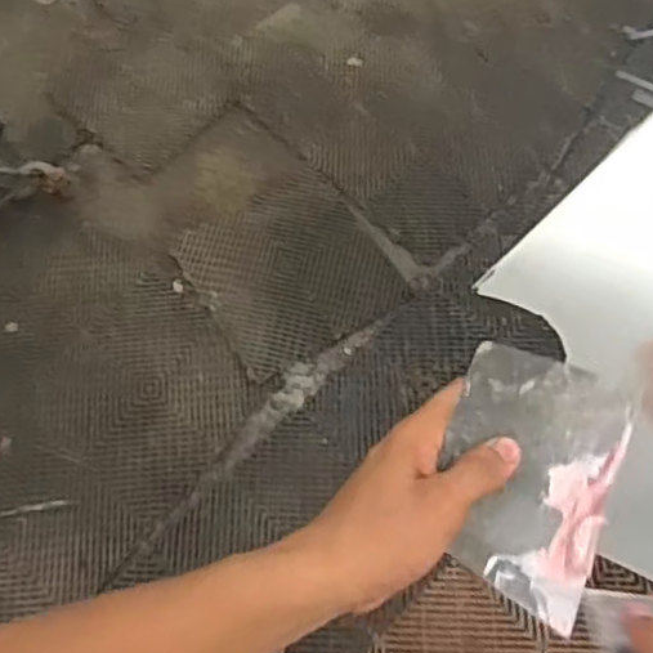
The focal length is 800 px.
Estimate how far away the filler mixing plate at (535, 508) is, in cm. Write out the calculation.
Edge pixels: (561, 361), (493, 589)
Physical span ~ 13.5 cm
Span in pixels = sqrt((561 - 493)**2 + (589 - 361)**2) = 238 px
Depth = focal length * physical span / span in pixels = 800 * 13.5 / 238 = 45.4 cm
